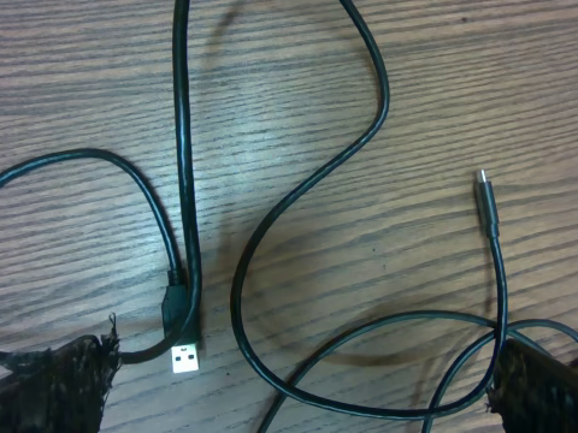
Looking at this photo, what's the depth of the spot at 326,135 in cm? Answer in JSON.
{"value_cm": 19.8}
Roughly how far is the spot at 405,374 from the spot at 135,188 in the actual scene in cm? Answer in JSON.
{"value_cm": 16.7}
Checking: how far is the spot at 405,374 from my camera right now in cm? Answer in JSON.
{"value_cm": 20.4}
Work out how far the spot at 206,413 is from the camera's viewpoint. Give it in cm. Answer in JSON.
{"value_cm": 19.6}
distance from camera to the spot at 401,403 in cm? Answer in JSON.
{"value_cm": 20.4}
